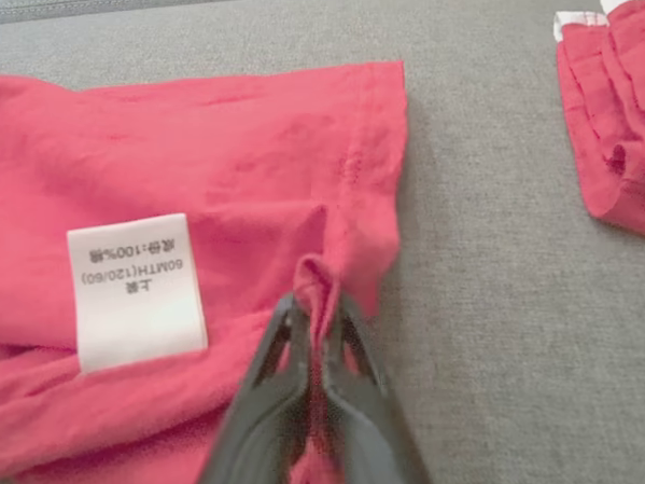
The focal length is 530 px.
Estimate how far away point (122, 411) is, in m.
0.109
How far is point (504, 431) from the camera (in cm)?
12.9
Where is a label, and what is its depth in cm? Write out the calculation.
Position in the image: (138, 292)
Edges: (122, 223), (145, 360)
Apparent size = √((145 − 122)² + (360 − 223)²) = 139 px
Real size ≈ 3.0 cm
Distance from the camera = focal length × real size / apparent size = 530 × 3.0 / 139 = 11.4 cm
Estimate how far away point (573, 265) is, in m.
0.159
